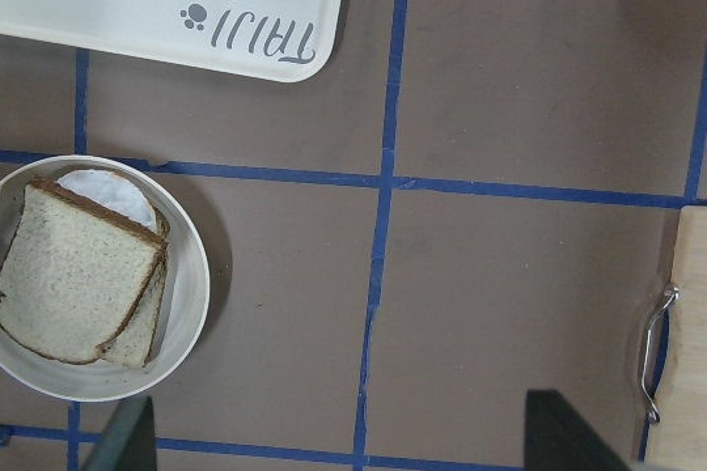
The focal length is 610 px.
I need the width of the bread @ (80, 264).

0.106 m.

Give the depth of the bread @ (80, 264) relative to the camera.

0.458 m.

